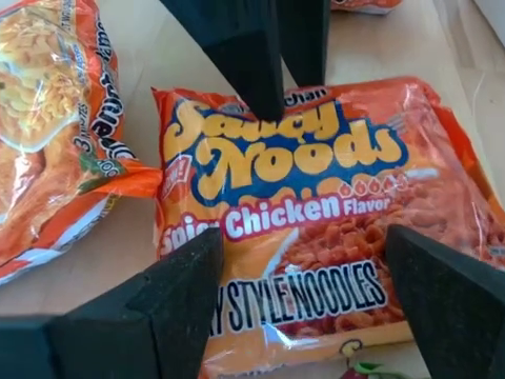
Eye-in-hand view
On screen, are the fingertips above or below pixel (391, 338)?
In the frame, the fingertips are above pixel (391, 338).

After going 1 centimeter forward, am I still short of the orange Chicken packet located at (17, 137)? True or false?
True.

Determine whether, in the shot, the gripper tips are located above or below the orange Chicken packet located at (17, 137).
In the shot, the gripper tips are below the orange Chicken packet located at (17, 137).

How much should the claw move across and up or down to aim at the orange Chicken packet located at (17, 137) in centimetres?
To center the orange Chicken packet located at (17, 137) on the tool axis, the gripper moves 9.9 centimeters left and 3.1 centimeters up.

